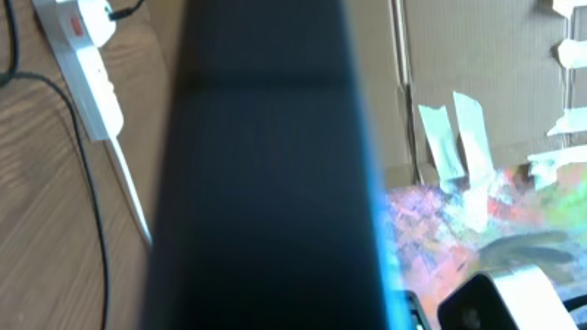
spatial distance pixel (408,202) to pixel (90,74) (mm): 759
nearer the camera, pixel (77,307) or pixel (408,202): pixel (77,307)
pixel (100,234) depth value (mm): 500
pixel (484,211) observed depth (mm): 1088
